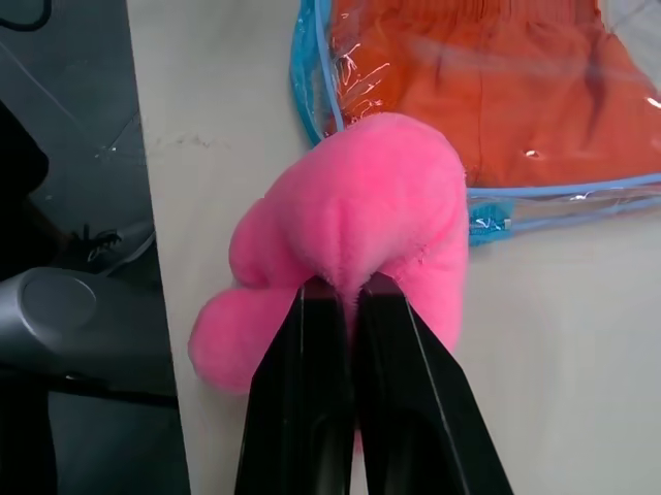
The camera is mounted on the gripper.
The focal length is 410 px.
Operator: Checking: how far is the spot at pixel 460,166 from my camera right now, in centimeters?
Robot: ~11.2 cm
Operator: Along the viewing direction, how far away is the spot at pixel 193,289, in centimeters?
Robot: ~18.3 cm
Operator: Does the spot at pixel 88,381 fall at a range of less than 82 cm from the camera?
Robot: Yes
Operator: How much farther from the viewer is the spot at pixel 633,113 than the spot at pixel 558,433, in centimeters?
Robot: ~5.5 cm
